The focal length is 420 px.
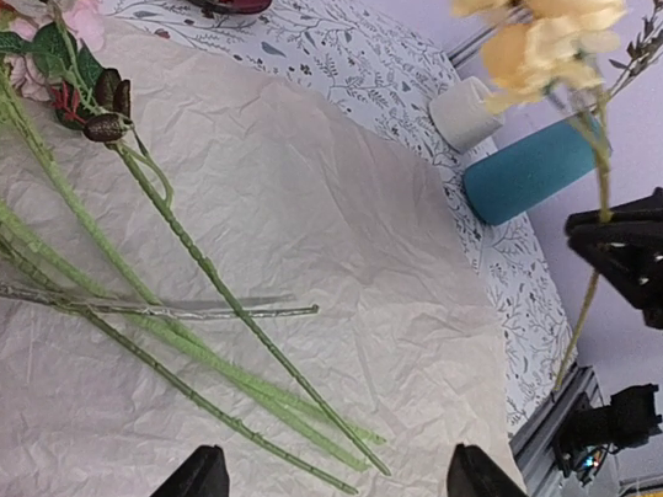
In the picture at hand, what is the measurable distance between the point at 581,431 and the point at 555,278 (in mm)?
314

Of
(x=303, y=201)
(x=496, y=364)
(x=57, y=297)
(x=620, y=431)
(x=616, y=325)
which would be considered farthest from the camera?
(x=616, y=325)

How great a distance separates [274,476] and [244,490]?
0.97 inches

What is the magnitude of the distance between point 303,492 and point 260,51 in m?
0.405

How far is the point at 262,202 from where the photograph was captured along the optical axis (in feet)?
1.060

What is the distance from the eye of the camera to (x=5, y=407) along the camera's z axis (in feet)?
0.508

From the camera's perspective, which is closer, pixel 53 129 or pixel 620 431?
pixel 53 129

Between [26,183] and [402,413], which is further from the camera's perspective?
[402,413]

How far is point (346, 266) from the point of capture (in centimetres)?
34.8

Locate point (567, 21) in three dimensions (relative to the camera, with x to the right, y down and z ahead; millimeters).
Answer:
(105, -102, 147)

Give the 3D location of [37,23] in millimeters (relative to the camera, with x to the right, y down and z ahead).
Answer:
(-186, -142, 193)

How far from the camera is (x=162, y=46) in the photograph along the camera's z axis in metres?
0.315

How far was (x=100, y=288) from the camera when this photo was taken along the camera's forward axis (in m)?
0.209

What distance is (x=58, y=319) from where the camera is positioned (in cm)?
19.3

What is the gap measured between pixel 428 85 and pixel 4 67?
63.0 centimetres

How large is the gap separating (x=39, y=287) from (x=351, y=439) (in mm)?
230

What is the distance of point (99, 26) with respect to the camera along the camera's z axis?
23.6 centimetres

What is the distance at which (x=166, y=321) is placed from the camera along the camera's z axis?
0.758 ft

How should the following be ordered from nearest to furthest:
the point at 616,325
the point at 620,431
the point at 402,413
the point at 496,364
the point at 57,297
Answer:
the point at 57,297 → the point at 402,413 → the point at 496,364 → the point at 620,431 → the point at 616,325

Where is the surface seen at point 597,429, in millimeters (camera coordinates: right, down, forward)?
(394, 269, 495)

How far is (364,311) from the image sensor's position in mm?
337

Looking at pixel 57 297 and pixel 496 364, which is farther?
pixel 496 364

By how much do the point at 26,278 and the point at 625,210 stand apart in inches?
14.34
